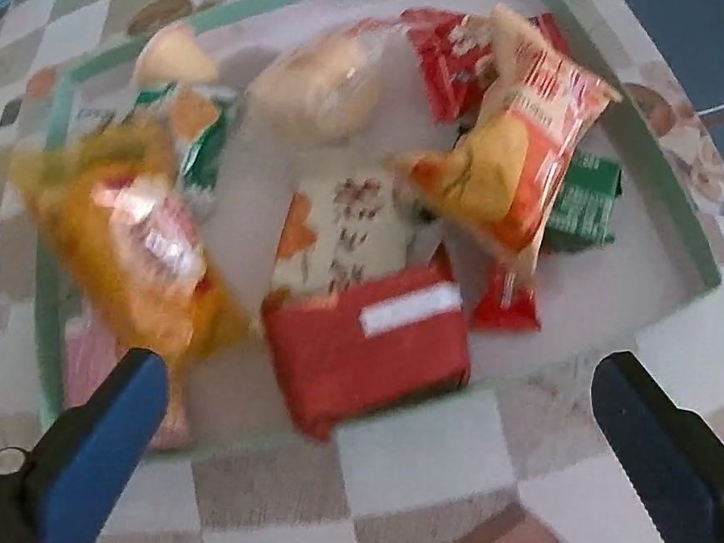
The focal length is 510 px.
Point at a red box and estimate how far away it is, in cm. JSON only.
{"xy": [368, 346], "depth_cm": 16.5}
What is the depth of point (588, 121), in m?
0.184
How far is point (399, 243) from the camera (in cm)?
20.6
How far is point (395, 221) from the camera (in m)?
0.210
